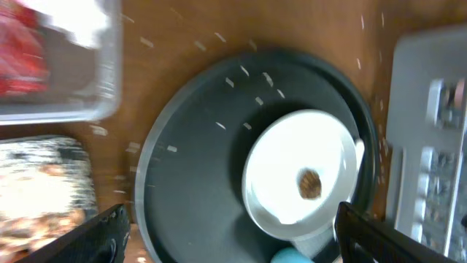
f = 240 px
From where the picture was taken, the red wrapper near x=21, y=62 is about 23 centimetres away.
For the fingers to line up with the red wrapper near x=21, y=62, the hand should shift 21 centimetres left.
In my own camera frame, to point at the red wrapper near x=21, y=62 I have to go up.
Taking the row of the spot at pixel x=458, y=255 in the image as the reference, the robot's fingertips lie above it.
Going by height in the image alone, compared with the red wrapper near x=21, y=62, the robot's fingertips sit lower.
